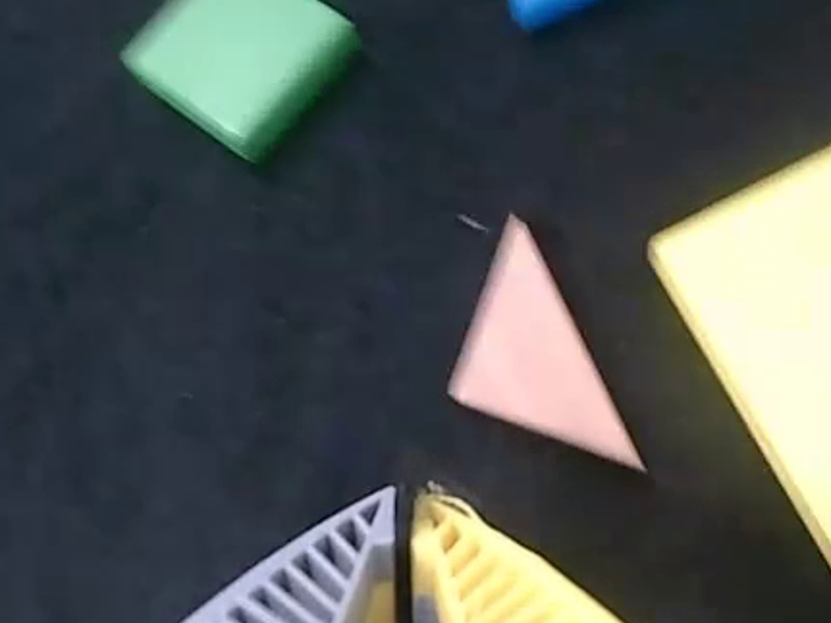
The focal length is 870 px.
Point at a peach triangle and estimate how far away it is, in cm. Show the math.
Position in the image: (533, 359)
Edges: (456, 401), (583, 339)
Span in the image = √((583 - 456)² + (401 - 339)²) = 141 px
Physical span ≈ 2.4 cm
Depth = focal length · physical span / span in the image = 870 · 2.4 / 141 = 14.8 cm
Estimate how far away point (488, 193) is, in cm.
17.0
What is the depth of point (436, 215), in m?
0.171
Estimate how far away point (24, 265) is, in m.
0.185
